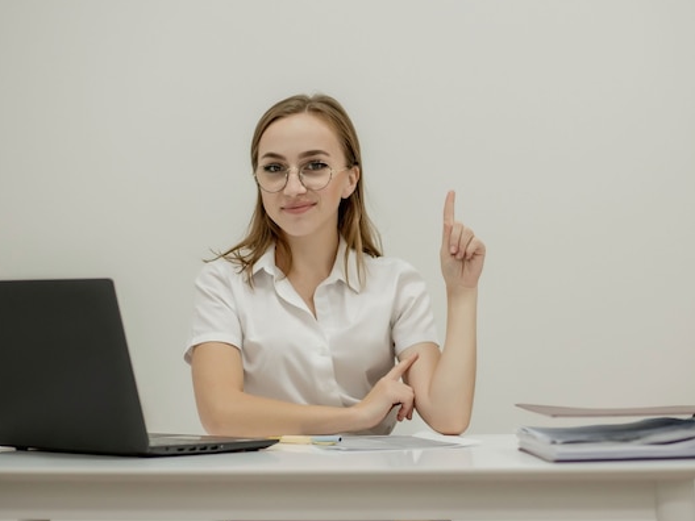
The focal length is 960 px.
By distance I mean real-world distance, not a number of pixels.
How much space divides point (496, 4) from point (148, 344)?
5.23 ft

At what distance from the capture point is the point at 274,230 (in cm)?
221

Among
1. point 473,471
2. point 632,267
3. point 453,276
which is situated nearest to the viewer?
point 473,471

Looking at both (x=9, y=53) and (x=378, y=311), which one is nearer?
(x=378, y=311)

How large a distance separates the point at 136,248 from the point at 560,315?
1.40 m

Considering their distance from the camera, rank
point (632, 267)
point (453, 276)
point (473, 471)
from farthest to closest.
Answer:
1. point (632, 267)
2. point (453, 276)
3. point (473, 471)

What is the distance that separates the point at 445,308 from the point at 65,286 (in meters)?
1.99

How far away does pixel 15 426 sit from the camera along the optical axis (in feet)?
4.52

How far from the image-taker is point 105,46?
10.7ft

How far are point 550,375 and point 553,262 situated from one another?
361 mm

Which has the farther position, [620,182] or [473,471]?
[620,182]

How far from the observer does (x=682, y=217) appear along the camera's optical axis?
121 inches

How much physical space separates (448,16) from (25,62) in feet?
4.73

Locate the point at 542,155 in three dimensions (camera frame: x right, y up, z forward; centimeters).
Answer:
(63, 34, 310)

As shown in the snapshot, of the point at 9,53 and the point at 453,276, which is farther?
the point at 9,53

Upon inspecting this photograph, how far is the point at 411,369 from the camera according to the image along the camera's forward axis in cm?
206

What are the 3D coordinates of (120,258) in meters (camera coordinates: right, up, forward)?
(-0.76, 0.01, 3.20)

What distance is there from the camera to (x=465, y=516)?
1.15 meters

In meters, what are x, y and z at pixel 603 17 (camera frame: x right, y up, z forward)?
(0.83, 0.79, 3.12)

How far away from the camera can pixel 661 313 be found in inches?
121

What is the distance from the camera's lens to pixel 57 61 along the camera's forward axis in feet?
10.7

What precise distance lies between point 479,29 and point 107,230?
4.58 feet

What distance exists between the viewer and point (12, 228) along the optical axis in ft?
10.7
